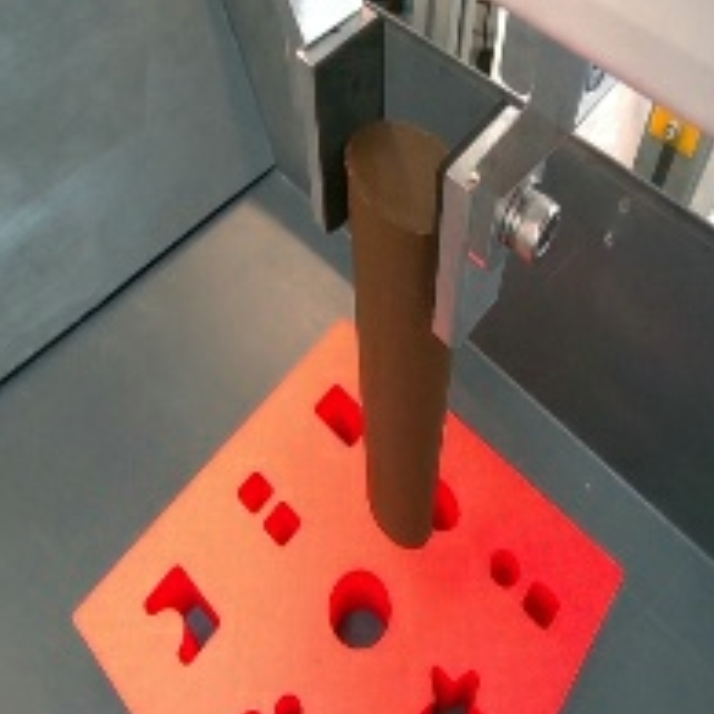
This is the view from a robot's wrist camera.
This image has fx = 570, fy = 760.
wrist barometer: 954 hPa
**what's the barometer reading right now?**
The wrist barometer reads 954 hPa.

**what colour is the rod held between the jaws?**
The rod is brown.

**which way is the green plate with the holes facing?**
The plate is red, not green; its holed face is up.

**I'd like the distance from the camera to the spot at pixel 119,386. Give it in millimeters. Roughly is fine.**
460 mm.

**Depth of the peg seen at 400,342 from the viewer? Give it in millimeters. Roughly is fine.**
161 mm.

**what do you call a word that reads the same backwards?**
A palindrome.

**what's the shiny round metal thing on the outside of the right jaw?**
It looks like a bolt fastened to the jaw.

